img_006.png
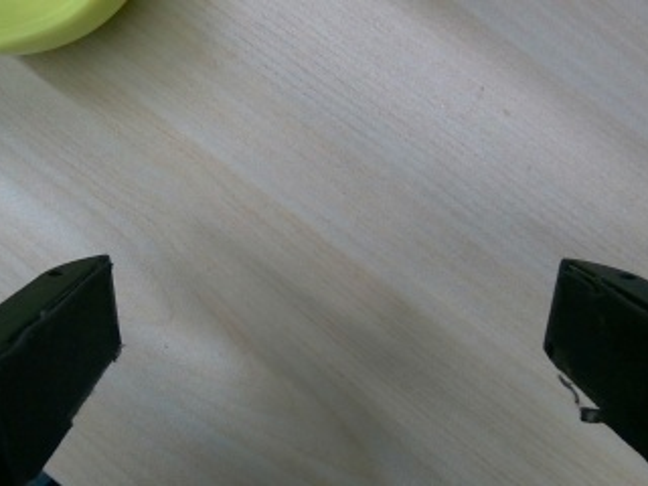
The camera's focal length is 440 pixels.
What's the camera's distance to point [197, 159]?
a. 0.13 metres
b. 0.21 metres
a
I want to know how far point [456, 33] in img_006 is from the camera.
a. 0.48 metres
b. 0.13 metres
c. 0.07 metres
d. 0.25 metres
b
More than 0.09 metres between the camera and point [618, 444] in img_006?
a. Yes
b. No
a
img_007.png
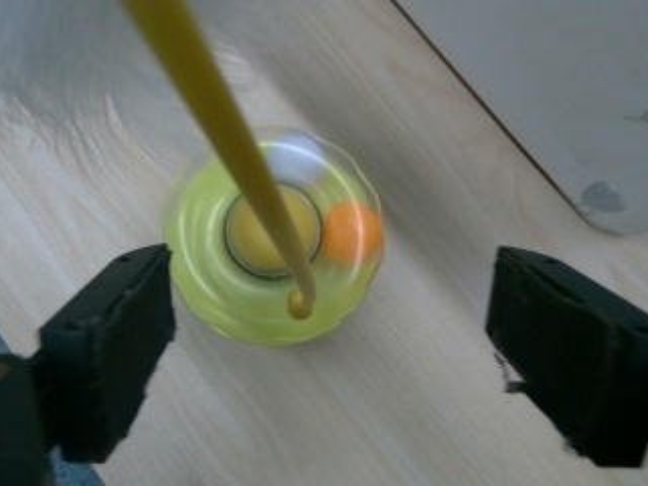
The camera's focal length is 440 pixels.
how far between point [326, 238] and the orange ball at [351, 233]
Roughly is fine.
0.01 metres
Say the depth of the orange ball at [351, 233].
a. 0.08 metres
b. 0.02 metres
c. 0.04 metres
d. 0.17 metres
d
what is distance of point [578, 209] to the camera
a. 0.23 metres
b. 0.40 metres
a
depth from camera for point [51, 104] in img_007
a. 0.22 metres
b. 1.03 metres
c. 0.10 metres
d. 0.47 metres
a
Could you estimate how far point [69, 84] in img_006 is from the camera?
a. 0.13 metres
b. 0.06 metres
a
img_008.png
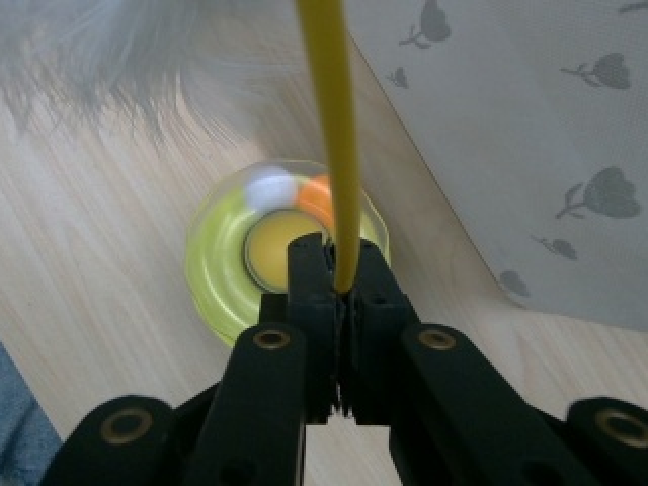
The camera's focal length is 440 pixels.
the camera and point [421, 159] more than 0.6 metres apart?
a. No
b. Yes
a
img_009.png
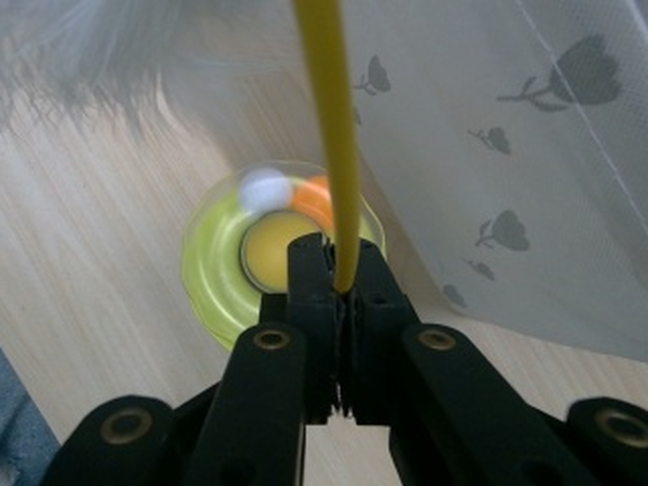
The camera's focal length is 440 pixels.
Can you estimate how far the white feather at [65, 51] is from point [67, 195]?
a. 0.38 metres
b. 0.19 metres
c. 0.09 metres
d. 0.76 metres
c
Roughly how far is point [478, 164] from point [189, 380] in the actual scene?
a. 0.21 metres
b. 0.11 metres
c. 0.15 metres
a
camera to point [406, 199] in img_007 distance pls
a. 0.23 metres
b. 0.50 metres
a
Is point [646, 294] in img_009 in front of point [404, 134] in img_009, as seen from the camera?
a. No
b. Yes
b
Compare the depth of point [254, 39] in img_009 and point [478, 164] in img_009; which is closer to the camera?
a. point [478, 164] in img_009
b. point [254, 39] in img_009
a
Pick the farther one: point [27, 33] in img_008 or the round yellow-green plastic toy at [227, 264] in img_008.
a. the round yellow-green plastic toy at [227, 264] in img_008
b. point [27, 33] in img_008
b
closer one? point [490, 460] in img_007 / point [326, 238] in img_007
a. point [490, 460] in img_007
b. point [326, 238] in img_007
b
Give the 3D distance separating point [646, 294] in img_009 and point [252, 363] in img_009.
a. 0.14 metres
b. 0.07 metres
a
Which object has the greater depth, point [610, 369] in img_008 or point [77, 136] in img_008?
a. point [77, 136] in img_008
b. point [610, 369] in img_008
b
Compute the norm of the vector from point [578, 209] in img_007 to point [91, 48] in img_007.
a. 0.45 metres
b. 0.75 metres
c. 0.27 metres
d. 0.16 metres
c
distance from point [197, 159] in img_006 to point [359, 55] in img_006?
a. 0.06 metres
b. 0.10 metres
a
